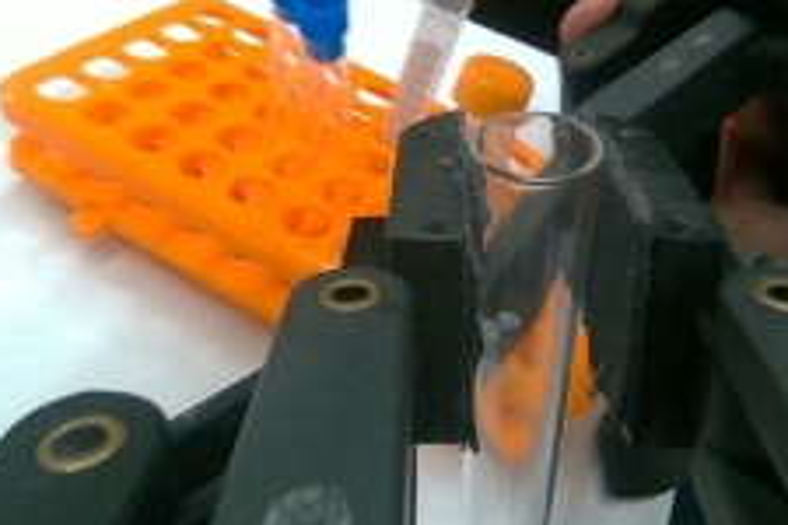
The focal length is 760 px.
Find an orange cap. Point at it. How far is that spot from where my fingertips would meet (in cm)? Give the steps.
Where the fingertips would meet: pixel (513, 210), depth: about 11.2 cm
Orange cap: pixel (492, 85), depth: about 20.5 cm
Ahead = object depth - fingertip depth = 20.5 - 11.2 = 9.3 cm
Right of the fingertips: about 0.3 cm
Down from the fingertips: about -2.8 cm
Straight-line distance = sqrt(ahead^2 + right^2 + down^2) = sqrt(9.3^2 + 0.3^2 + (-2.8)^2) = 9.7 cm
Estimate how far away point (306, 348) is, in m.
0.065
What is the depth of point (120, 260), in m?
0.291
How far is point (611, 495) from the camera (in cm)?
26.0
